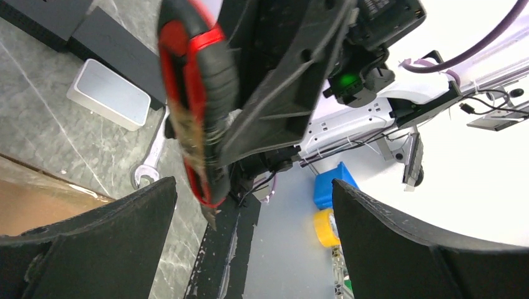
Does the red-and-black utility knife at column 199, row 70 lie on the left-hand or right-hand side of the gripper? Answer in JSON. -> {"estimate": "left"}
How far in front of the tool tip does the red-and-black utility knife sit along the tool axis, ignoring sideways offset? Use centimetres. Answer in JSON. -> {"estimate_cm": 1.0}
